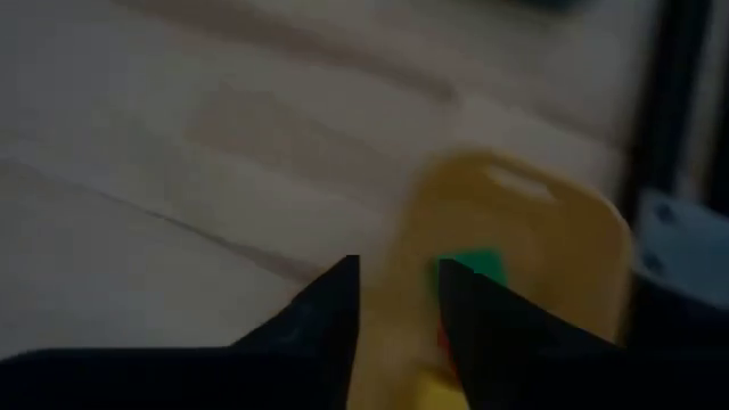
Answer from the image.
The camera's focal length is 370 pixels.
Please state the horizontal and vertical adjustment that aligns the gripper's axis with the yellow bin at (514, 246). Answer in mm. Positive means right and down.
73, 40

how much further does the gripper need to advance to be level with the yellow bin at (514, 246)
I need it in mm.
96

